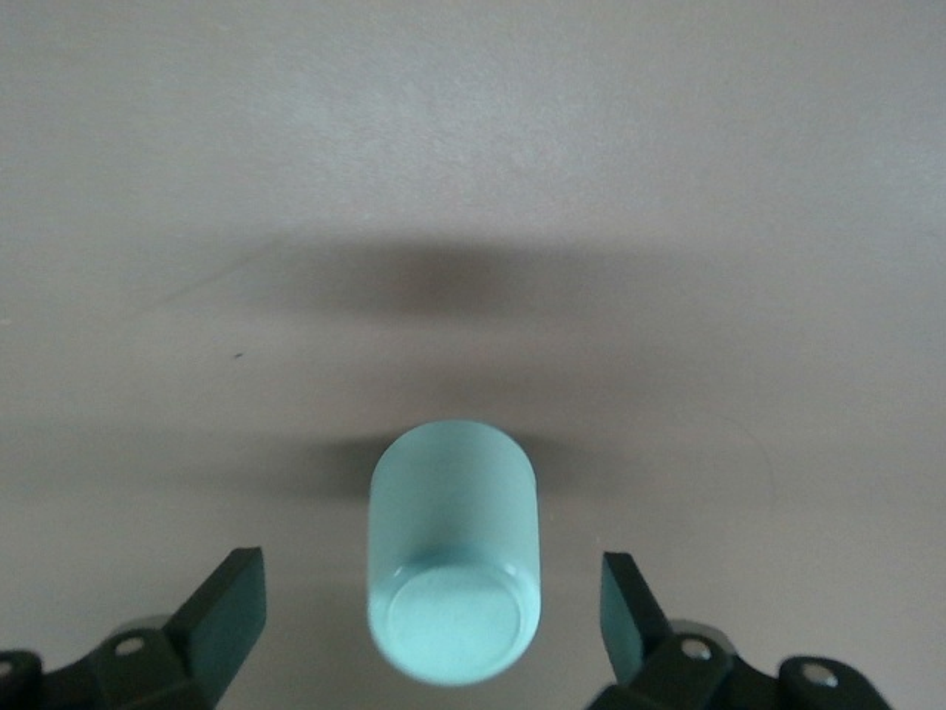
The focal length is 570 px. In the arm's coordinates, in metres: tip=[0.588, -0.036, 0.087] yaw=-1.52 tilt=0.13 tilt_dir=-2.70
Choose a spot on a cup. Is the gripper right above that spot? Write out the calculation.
Cup: at (451, 570)
Spot straight below the gripper: (439, 537)
Error right in the image ≈ 0.003 m
Error up in the image ≈ -0.005 m
Image right, in the arm's axes = (cos(yaw), sin(yaw)) = (cos(-1.52), sin(-1.52)) = (0.051, -0.999)
Image up, in the arm's axes = (-sin(yaw), cos(yaw)) = (0.999, 0.051)
Move = error right × image right + error up × image up = 0.003 × (0.051, -0.999) + (-0.005) × (0.999, 0.051) = (-0.005, -0.003) m
New position = tip + move = (0.588, -0.036) + (-0.005, -0.003) = (0.583, -0.039) m
Length of the move = √((-0.005)² + (-0.003)²) = 0.006 m
Lined up (within 0.02 m)? 0.006 < 0.02, so yes
